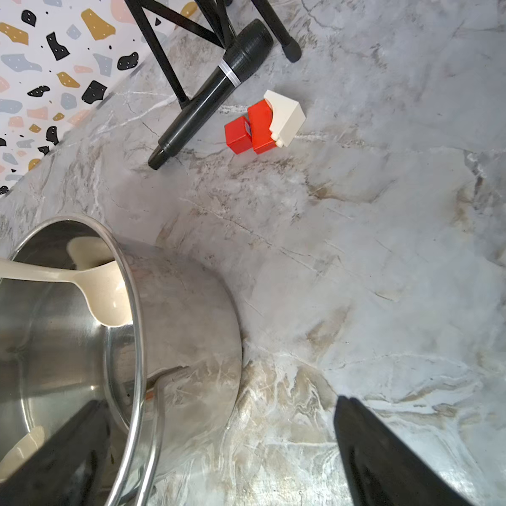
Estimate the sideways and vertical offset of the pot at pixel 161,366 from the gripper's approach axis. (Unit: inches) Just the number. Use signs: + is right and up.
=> (-1.8, -2.9)
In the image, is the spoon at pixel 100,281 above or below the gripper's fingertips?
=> above
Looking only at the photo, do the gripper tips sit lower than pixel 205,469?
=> no
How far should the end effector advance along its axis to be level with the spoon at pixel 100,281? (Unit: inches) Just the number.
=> 8.1
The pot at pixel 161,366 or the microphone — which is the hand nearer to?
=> pot
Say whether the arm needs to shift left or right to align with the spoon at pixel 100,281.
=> left
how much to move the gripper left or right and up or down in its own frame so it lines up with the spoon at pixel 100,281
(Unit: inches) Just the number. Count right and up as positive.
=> (-5.6, -3.2)
